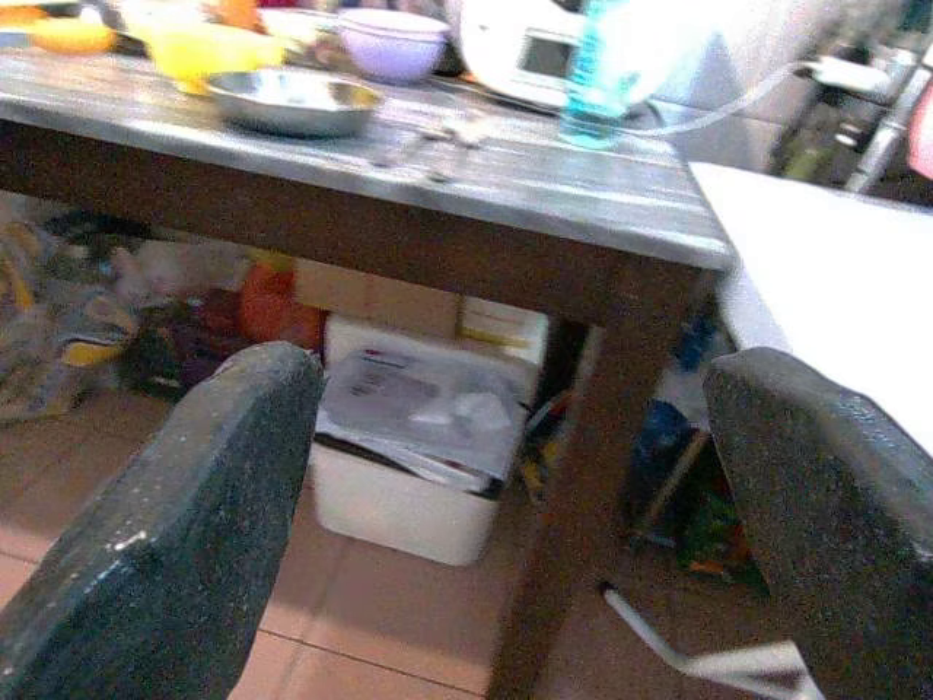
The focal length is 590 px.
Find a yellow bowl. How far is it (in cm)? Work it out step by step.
Location: (185, 51)
Edges: (152, 59), (283, 59)
Size in the image = 283 - 152 = 131 px
True size ≈ 12.9 cm
Depth = focal length * true size / size in the image = 590 * 12.9 / 131 = 58.1 cm
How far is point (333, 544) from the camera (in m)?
1.020
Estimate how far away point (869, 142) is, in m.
0.701
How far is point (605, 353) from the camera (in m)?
0.505
